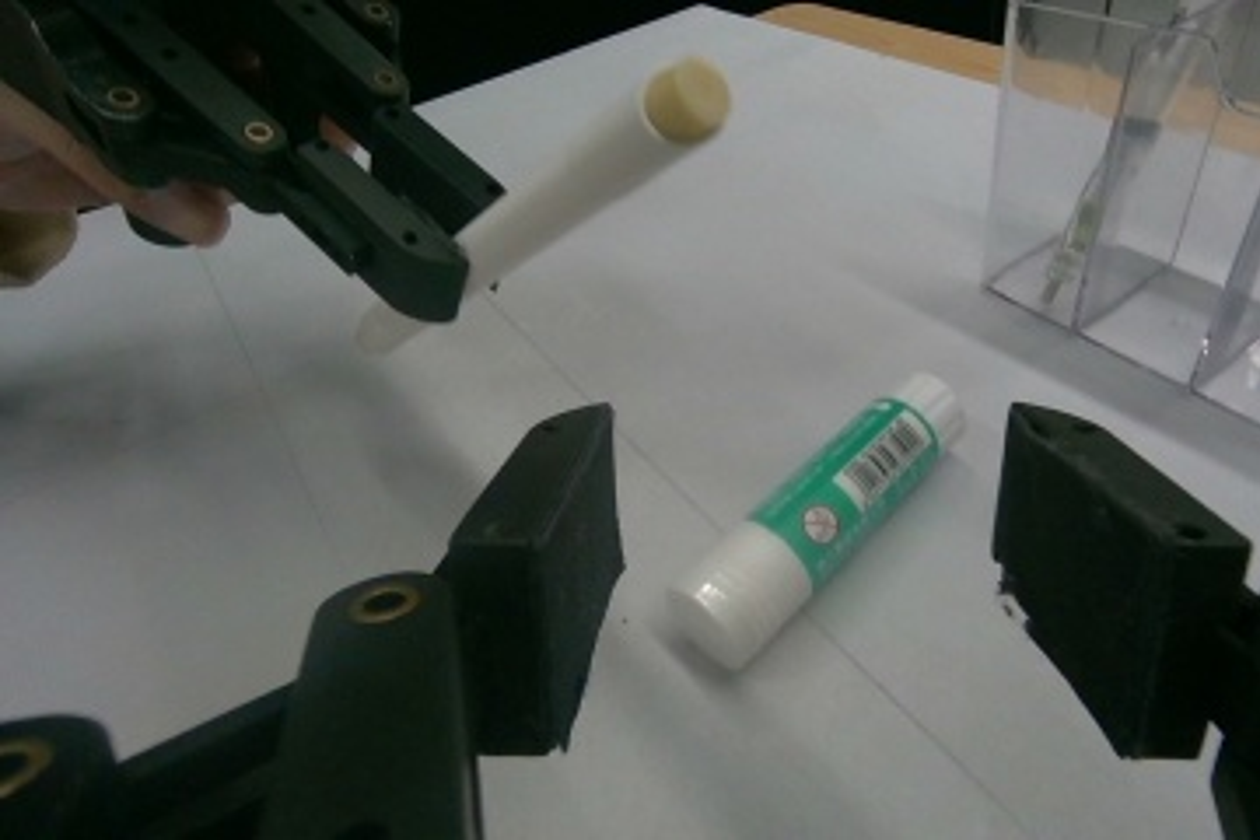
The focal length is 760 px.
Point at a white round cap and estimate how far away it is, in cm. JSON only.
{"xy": [740, 593], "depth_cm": 17.5}
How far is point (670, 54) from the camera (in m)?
0.517
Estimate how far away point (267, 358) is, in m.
0.308
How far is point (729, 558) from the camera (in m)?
0.179
